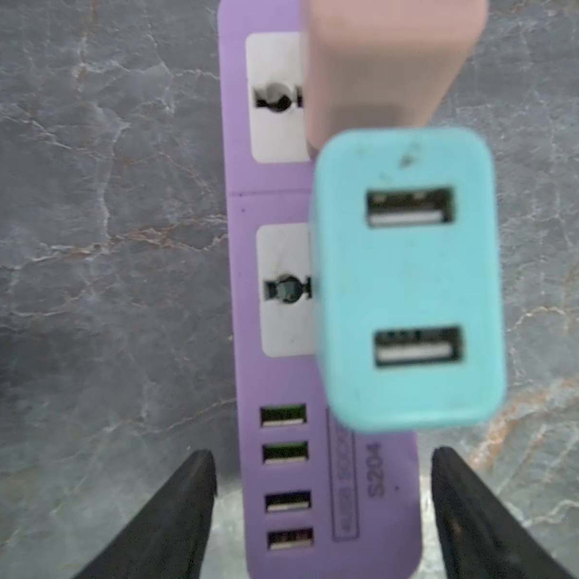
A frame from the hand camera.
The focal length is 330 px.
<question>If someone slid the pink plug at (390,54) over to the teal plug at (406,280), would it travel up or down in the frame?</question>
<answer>Down.</answer>
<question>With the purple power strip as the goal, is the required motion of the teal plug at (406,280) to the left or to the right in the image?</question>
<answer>Left.</answer>
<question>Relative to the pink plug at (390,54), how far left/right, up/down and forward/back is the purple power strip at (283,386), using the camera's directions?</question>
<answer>Left: 0.8 in, down: 2.2 in, forward: 1.7 in.</answer>
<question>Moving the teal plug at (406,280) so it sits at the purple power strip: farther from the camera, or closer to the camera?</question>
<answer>Farther.</answer>
